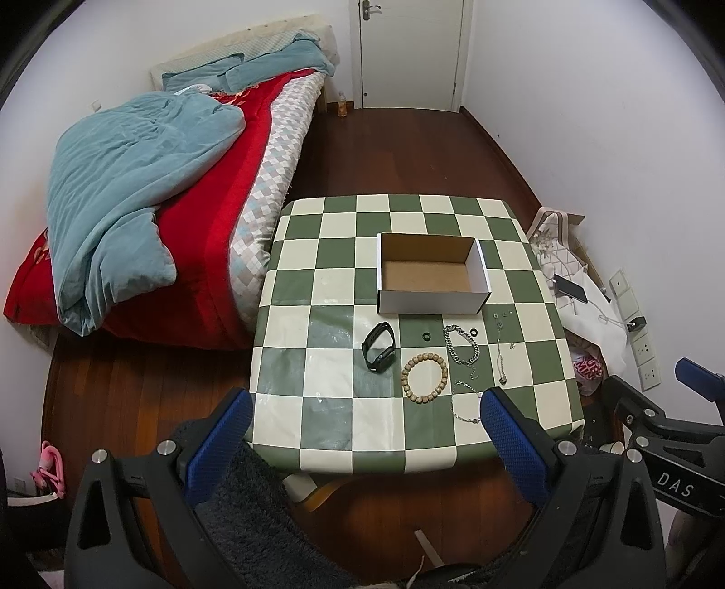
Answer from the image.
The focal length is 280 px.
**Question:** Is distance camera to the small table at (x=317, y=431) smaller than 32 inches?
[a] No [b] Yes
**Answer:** b

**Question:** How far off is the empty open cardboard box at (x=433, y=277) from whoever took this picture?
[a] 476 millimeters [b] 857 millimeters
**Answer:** a

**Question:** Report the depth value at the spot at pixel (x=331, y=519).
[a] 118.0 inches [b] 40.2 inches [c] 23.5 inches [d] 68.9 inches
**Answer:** c

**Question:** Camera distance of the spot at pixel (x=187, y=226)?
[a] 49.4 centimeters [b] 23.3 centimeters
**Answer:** a

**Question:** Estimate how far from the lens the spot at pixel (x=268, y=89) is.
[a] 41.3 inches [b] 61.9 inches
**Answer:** a

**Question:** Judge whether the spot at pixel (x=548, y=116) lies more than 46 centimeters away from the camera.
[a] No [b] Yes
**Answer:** b

